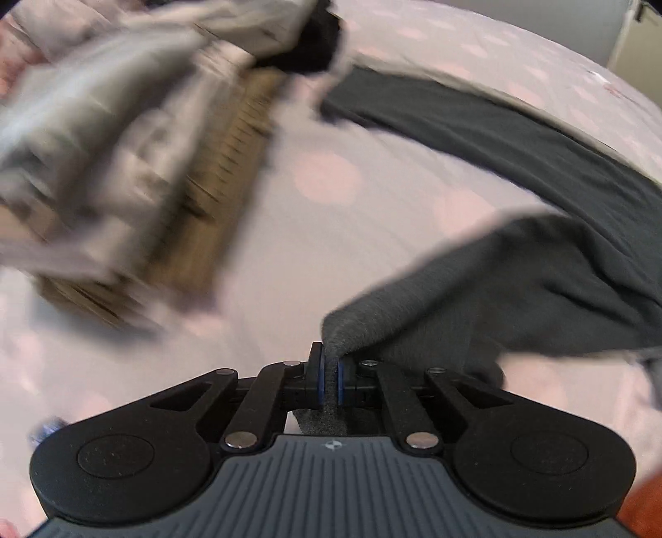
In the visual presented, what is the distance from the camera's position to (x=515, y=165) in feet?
1.02

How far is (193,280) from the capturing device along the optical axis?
8.70 inches

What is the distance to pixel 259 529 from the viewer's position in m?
0.04

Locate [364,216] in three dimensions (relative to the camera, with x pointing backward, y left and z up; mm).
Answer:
(-291, -30, 58)

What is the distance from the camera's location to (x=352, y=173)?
31.5cm

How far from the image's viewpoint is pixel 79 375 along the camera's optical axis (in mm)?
224

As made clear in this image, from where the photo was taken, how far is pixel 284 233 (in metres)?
0.28

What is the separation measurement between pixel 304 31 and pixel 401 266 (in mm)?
374

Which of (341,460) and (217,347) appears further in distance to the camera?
(217,347)

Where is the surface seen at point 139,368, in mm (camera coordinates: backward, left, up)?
(-230, 177, -84)

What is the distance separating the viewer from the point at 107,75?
0.13 m

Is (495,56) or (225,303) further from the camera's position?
(495,56)

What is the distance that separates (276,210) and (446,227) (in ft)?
0.56

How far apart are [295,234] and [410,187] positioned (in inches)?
5.13

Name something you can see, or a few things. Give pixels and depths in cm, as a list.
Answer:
- grey garment (538, 282): 24.3 cm

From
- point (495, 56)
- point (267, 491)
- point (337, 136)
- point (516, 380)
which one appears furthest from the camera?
point (495, 56)

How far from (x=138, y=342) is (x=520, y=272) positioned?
35.9 centimetres

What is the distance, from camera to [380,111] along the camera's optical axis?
360mm
